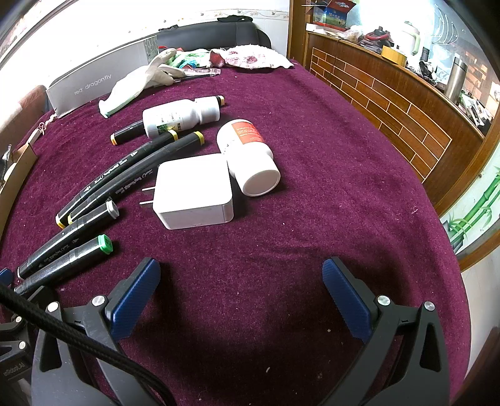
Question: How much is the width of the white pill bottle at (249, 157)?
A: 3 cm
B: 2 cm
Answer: A

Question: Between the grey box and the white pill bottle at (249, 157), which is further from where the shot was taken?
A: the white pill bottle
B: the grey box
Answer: B

